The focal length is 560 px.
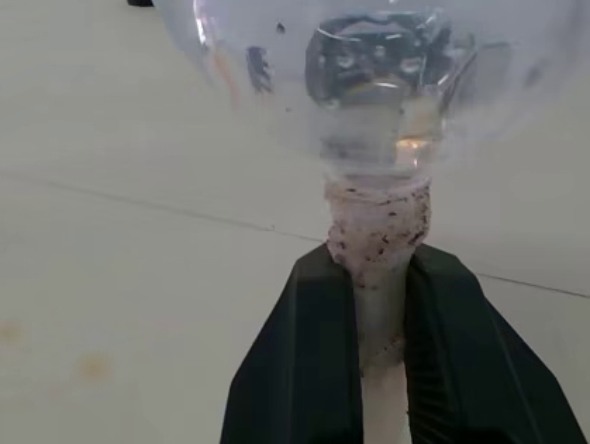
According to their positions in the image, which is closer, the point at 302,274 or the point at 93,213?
the point at 302,274

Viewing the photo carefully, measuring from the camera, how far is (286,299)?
0.08 m

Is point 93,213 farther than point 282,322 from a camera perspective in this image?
Yes

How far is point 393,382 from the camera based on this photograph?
0.09m

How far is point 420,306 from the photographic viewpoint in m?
0.08

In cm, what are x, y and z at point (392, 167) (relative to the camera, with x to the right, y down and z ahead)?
(1.3, -0.7, 7.4)

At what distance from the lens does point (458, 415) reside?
0.06 metres

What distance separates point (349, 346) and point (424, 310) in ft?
0.04

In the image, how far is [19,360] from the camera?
17.7 centimetres

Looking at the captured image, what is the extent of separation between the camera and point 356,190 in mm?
76

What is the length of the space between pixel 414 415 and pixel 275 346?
2.4 cm

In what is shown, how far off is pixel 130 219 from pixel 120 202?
0.01 meters

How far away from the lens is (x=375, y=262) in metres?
0.08

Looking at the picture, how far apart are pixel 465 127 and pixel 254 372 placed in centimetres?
4.1

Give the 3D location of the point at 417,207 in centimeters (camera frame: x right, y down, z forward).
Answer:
(1.8, -0.2, 8.0)

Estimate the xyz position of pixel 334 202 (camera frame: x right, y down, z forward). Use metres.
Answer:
(0.006, -0.003, 0.079)

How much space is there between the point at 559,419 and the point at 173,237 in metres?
0.18

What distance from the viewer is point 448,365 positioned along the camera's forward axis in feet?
0.21

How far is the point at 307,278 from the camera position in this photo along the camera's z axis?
0.260ft

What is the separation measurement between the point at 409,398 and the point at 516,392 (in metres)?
0.02
